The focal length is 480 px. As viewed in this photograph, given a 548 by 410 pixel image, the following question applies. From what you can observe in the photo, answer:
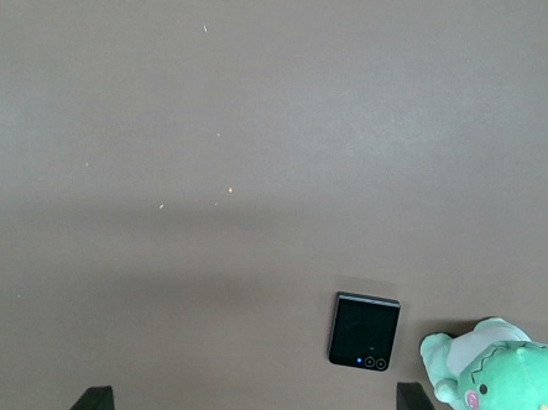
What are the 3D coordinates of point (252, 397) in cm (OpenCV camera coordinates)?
(-2.5, 22.9, 56.2)

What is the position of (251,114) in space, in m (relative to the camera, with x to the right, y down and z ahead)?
(-0.024, -0.100, 0.533)

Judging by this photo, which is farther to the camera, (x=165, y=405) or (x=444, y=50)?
(x=165, y=405)

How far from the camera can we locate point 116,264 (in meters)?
0.56

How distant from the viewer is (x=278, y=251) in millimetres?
545

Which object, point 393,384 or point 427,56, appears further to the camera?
point 393,384

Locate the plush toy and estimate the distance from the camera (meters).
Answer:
(513, 394), 0.374 meters

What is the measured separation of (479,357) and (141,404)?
390 mm

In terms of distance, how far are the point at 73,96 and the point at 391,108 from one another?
0.35m

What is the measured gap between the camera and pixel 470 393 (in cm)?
40.6

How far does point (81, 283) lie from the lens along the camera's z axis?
0.56 m

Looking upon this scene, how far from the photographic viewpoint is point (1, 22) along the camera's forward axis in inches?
21.46

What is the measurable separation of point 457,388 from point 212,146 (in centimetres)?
35.6

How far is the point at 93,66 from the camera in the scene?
1.777 feet

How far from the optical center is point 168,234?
1.811 feet

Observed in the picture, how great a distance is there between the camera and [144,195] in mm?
550

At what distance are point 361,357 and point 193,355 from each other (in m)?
0.20
